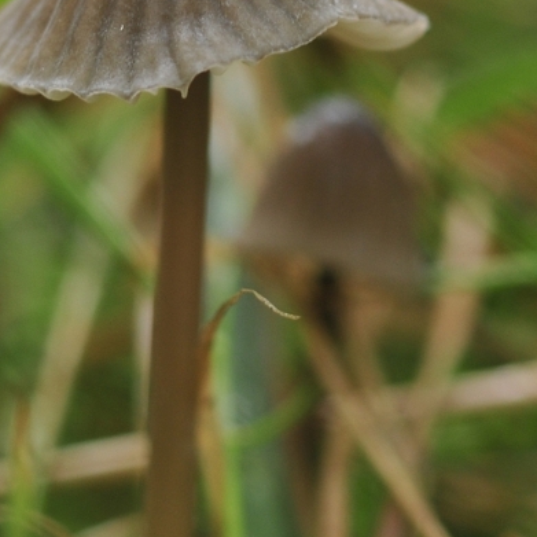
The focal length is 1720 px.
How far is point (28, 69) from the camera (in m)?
0.08
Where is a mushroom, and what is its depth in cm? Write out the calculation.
Pixel: (338, 198)
Edge pixels: (297, 118), (389, 286)
Size in the image = sqrt((389 - 297)^2 + (286 - 118)^2) = 192 px
Physical size: about 1.2 cm
Distance from the camera = focal length * physical size / size in the image = 1720 * 1.2 / 192 = 10.8 cm
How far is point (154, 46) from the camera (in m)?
0.08
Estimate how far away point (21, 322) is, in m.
0.12
